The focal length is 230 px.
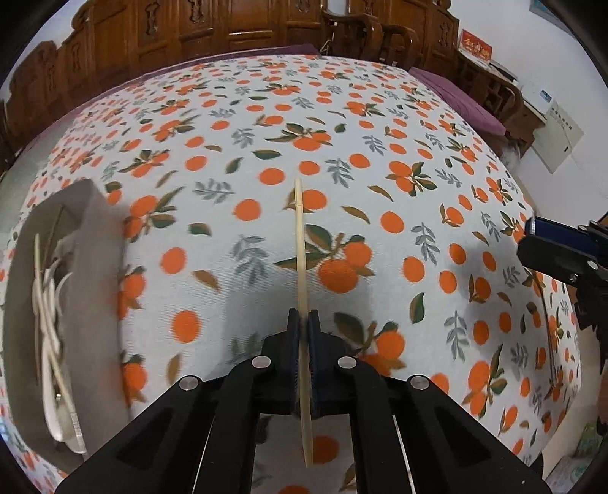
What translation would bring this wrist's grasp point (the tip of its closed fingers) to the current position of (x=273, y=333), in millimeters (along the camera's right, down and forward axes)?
(-18, 10, 5)

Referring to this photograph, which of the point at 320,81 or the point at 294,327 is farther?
the point at 320,81

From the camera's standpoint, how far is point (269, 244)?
162mm

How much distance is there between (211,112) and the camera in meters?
0.239

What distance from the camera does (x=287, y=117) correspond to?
0.237 metres

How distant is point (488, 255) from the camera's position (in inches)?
6.97

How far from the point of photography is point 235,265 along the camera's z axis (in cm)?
15.2

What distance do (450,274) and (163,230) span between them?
0.762 ft

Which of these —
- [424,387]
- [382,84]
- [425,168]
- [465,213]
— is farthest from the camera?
[382,84]

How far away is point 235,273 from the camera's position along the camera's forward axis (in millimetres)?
150

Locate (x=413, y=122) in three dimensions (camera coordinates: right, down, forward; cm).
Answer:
(15.9, -19.7, 27.0)

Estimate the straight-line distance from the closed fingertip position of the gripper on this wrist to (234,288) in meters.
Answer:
0.049

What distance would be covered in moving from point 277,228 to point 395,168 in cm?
14.0

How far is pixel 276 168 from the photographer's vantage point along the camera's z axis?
19.6 centimetres

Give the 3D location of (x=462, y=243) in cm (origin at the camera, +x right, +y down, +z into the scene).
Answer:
(14.7, -1.4, 18.0)

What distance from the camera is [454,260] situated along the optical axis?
0.170 metres

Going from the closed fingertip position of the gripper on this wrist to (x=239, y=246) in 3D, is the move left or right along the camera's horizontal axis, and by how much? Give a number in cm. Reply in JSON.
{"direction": "left", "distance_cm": 4.4}

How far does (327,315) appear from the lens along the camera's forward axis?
0.143 metres

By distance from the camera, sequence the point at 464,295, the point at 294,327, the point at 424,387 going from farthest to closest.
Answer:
1. the point at 464,295
2. the point at 294,327
3. the point at 424,387

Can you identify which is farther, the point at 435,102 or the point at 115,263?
the point at 435,102

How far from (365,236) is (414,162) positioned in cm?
12.7

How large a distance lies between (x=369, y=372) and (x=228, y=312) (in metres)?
0.097

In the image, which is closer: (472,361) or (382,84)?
(472,361)

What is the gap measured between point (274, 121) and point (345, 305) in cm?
21.4

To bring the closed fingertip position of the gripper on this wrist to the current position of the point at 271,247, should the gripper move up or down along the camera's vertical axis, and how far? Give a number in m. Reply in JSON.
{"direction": "up", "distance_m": 0.042}

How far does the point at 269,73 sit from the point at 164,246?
0.352 meters

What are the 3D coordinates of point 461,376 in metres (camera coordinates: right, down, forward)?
(0.116, 0.087, 0.127)
